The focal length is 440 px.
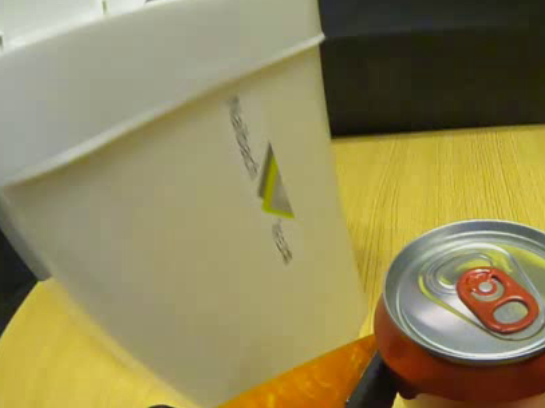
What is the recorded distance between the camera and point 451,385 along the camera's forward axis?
3.82 inches

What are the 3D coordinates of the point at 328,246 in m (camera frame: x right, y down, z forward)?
(0.036, 0.032, 0.283)

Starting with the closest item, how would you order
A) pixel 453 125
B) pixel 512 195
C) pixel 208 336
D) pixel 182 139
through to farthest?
pixel 182 139 → pixel 208 336 → pixel 512 195 → pixel 453 125

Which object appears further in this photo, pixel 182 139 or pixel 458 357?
pixel 182 139

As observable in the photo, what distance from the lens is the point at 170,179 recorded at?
0.171 m

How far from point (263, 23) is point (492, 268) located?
15.9 centimetres

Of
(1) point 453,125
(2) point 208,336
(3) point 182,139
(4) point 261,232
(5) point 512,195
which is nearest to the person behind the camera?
(3) point 182,139

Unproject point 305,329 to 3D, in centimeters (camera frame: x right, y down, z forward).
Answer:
(1.5, 9.0, 26.8)

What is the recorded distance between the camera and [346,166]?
57.0 centimetres

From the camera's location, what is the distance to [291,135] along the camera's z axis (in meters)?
0.231

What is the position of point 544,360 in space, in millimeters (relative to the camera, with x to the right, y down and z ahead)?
(63, 48, 87)

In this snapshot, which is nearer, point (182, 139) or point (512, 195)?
point (182, 139)

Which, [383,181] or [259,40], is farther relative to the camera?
[383,181]

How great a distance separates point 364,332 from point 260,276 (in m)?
0.150

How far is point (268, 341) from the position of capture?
0.236m

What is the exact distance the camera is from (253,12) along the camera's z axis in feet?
0.601

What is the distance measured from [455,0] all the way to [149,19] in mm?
424

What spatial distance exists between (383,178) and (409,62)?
0.171m

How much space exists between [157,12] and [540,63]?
0.497m

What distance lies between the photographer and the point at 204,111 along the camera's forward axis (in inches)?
7.01

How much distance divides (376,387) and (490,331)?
4.2cm

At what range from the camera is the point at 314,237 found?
0.875 ft

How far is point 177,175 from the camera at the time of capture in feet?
0.570
